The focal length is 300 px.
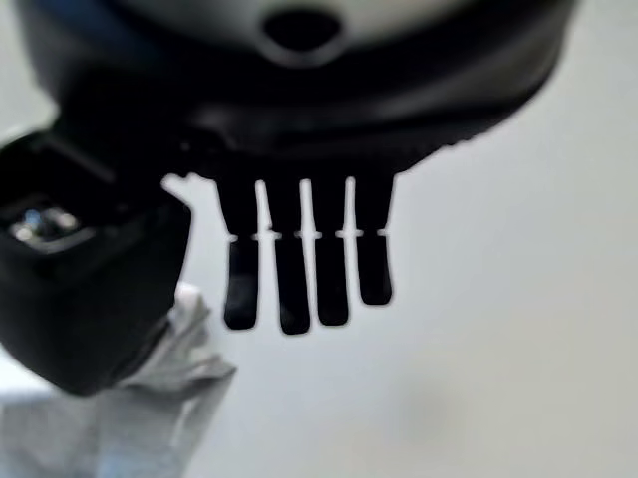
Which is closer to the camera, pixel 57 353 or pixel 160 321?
pixel 57 353

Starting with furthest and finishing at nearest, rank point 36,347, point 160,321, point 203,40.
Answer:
point 160,321 → point 36,347 → point 203,40

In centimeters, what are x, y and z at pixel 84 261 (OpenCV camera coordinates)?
(-4.7, 0.2, 6.0)

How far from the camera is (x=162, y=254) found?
0.244ft

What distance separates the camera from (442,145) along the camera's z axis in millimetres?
67

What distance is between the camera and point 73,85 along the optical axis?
0.165 ft

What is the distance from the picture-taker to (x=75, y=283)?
60mm

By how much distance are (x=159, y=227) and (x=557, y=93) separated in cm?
42.1

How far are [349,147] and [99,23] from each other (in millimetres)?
46

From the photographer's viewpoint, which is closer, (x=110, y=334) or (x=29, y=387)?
(x=110, y=334)

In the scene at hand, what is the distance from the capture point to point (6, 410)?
0.129 meters

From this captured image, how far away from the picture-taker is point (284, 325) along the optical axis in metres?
0.112

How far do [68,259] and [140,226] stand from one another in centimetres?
1.4

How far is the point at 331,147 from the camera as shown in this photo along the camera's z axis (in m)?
0.064

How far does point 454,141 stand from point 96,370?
0.340 feet

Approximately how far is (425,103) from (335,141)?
1.8 cm

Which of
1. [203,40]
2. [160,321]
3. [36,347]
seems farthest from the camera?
[160,321]

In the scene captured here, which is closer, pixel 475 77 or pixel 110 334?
pixel 475 77

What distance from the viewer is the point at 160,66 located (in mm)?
46

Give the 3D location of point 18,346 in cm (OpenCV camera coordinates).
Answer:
(-6.8, 2.2, 6.7)

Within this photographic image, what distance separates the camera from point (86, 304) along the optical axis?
6.5 cm

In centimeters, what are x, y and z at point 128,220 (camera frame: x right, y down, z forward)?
(-3.9, -0.6, 6.3)
